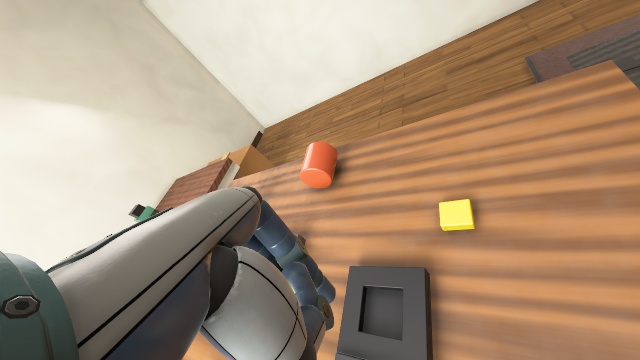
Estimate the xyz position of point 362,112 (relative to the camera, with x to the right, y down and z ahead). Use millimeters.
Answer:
(411, -652, 2307)

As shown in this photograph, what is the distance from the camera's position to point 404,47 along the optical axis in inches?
89.96

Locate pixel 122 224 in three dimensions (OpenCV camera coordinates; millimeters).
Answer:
(-1678, 378, 2028)

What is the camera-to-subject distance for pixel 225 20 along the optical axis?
2.46 meters

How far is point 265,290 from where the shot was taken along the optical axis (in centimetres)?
7.7

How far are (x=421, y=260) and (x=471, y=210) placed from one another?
0.394 feet

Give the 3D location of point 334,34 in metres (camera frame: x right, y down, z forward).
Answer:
(0.142, -1.421, 2.332)

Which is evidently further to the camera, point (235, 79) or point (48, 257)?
point (235, 79)

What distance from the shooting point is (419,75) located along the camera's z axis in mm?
2130

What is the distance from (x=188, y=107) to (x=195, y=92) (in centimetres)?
23.3

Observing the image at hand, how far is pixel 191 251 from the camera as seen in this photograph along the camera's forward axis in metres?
0.07

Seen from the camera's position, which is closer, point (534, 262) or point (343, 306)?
point (534, 262)

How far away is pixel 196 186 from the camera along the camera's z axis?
6.354ft

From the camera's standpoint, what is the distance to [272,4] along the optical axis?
7.363ft

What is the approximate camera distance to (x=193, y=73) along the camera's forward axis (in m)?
2.82

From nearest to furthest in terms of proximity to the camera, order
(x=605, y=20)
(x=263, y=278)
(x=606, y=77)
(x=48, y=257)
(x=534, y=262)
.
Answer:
1. (x=263, y=278)
2. (x=534, y=262)
3. (x=606, y=77)
4. (x=605, y=20)
5. (x=48, y=257)

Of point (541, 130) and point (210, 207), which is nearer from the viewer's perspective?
point (210, 207)

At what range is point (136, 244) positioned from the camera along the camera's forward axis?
0.06 meters

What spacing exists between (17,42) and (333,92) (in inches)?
102.98

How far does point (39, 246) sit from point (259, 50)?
8.135 feet

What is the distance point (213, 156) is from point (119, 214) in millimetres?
1077

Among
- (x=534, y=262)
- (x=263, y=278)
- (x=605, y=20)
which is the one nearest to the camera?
(x=263, y=278)

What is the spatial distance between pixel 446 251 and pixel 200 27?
3.18 m
